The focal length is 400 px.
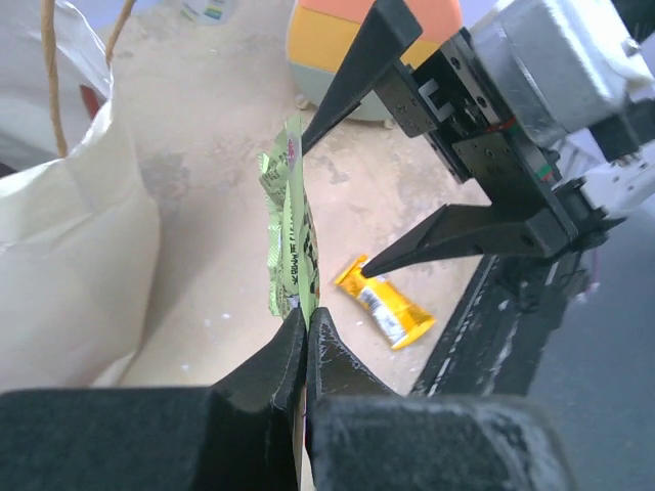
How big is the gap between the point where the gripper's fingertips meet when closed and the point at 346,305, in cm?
37.1

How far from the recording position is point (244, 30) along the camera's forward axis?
0.715 metres

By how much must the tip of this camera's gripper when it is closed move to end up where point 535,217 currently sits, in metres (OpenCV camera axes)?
(0.098, -0.039, 0.027)

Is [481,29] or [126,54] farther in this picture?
[126,54]

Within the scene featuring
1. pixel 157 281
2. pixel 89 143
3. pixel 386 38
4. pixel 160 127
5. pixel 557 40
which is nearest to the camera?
pixel 557 40

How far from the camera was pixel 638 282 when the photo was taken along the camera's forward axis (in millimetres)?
657

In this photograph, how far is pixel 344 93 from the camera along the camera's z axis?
0.197 meters

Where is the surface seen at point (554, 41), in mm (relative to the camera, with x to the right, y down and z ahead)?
(60, -56, 107)

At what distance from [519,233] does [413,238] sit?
0.249 ft

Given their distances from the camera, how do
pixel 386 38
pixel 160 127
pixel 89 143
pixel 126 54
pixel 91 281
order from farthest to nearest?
pixel 126 54 → pixel 160 127 → pixel 91 281 → pixel 89 143 → pixel 386 38

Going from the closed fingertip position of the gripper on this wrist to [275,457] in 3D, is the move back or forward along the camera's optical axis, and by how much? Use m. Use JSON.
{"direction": "back", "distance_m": 0.094}

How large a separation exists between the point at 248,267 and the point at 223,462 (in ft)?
1.560

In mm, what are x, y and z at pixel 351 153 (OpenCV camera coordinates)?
(30, -153, 640)

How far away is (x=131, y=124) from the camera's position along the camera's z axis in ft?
1.849

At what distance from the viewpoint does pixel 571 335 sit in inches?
22.54

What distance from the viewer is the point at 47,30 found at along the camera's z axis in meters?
0.148

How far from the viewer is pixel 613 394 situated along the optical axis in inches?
21.38

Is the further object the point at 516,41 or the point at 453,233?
the point at 453,233

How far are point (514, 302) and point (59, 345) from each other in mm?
547

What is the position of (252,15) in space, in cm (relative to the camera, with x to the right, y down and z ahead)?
(-15.1, -43.7, 73.9)

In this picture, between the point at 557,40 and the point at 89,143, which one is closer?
the point at 557,40

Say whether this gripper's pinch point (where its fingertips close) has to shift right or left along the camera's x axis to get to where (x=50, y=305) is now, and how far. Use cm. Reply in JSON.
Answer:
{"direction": "left", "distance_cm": 17.8}

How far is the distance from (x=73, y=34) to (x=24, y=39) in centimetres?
5.7

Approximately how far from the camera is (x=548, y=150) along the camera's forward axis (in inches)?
6.89

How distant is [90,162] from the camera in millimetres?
209

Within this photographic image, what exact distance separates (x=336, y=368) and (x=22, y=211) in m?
0.193

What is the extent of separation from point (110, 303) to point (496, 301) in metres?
0.487
